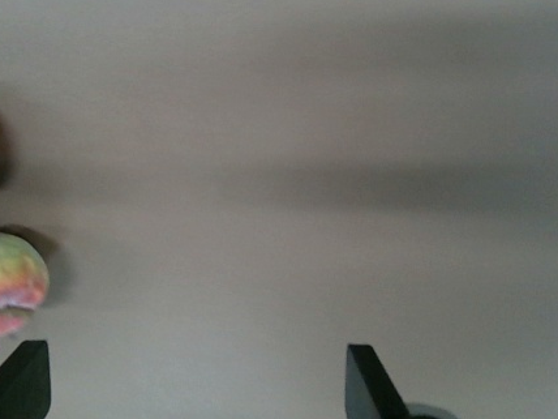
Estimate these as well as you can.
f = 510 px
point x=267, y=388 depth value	45.8 centimeters
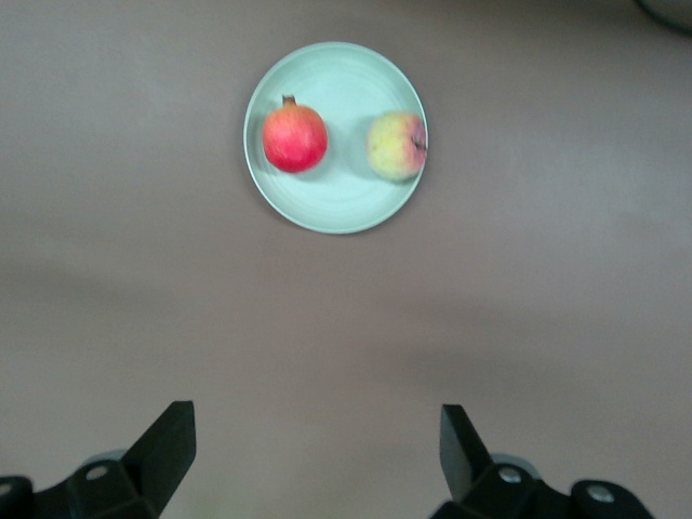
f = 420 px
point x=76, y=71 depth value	51.0 centimeters
